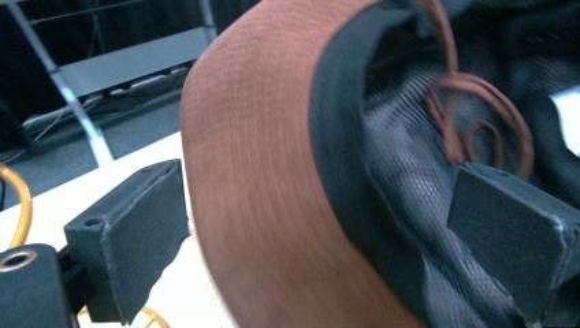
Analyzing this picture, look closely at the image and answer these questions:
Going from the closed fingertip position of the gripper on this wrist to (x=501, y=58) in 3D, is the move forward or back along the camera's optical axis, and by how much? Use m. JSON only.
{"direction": "forward", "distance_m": 0.056}

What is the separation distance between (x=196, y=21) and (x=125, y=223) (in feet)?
6.400

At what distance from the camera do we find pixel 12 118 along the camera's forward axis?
4.210 feet

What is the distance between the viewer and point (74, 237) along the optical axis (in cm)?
6.0

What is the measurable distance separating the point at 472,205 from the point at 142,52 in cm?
172.6

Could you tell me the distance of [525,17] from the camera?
0.525 ft

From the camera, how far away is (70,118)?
5.817ft

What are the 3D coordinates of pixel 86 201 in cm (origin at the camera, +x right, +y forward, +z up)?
(-26.0, 37.7, -4.8)

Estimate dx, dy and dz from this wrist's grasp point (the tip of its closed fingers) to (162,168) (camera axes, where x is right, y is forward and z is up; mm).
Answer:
(-46, -28, 6)

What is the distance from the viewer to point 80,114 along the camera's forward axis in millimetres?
1428

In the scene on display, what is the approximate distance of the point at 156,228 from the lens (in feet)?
0.258

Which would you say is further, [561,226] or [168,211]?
[168,211]

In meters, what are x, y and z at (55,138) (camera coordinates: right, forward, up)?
(-1.292, 1.621, 0.142)

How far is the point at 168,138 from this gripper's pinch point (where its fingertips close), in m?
0.408

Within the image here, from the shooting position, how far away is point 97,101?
6.136 feet

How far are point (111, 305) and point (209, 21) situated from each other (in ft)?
5.712

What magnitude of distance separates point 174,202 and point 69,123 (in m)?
2.093

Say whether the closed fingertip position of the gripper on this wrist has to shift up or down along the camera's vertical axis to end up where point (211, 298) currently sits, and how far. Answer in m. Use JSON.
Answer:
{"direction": "down", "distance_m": 0.117}

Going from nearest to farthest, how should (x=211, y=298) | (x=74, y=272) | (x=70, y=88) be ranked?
1. (x=74, y=272)
2. (x=211, y=298)
3. (x=70, y=88)

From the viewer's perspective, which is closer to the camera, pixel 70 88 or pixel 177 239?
pixel 177 239

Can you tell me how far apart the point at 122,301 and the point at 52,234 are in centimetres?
36.9

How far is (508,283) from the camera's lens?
0.073 meters

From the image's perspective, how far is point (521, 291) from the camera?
0.069 m

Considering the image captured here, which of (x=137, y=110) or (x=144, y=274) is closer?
(x=144, y=274)

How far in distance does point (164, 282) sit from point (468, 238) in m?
0.283

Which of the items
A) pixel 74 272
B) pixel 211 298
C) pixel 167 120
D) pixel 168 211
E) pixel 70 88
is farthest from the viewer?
pixel 167 120

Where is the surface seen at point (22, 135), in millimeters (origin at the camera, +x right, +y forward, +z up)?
(-1235, 1360, 132)
